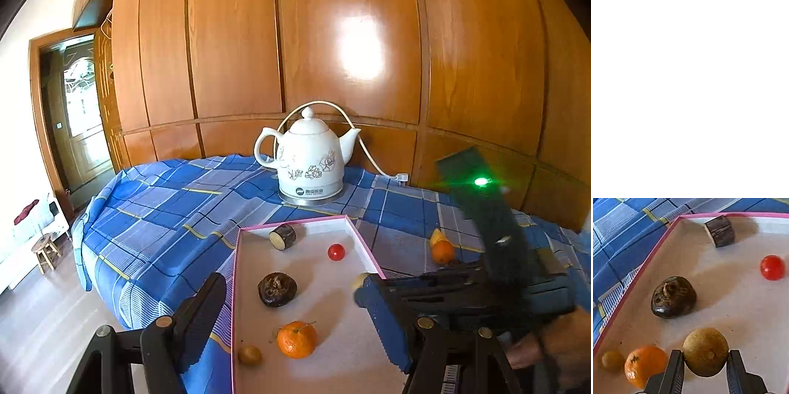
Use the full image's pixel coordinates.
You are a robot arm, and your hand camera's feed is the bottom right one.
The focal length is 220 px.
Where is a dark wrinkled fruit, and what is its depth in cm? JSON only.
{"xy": [674, 297], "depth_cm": 21.7}
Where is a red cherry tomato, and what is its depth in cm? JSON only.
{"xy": [773, 267], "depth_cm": 20.5}
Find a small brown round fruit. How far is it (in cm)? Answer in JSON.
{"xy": [706, 352], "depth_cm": 11.1}
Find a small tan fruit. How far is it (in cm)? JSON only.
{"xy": [612, 360], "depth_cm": 20.5}
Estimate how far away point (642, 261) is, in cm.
31.7
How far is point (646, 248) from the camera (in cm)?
31.9
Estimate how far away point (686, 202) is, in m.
0.360
